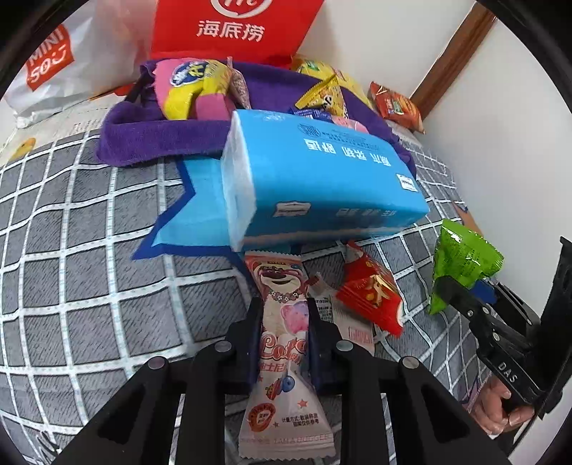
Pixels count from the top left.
| the pink-and-white snack packet located at [282, 361] to pixel [463, 309] dist | 141 mm. |
| the pink-and-white snack packet located at [282, 361] depth value | 87 mm. |
| pixel [248, 141] depth value | 111 mm. |
| distance from pixel [338, 229] to pixel [269, 292] | 64 mm. |
| camera range to pixel [413, 95] | 471 mm. |
| distance between pixel [248, 141] and pixel [413, 95] | 701 mm. |
| 3D distance between pixel [455, 153] and pixel [265, 174] | 652 mm. |
